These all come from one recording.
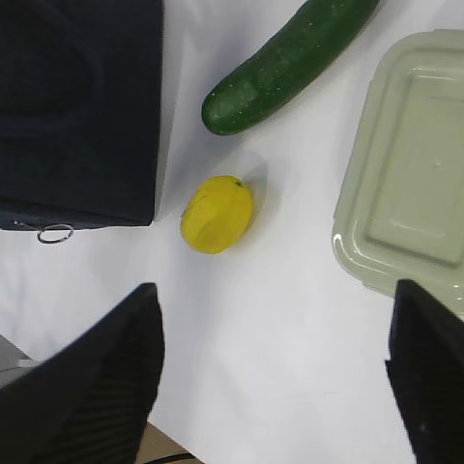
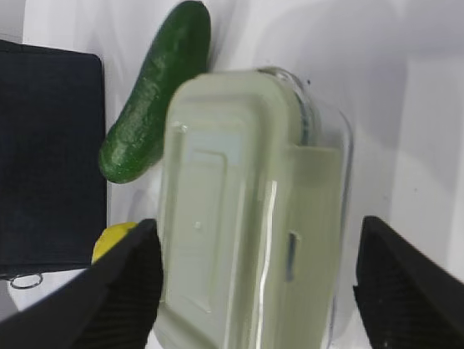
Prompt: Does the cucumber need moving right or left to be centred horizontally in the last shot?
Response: right

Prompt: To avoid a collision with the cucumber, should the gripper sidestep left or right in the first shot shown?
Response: left

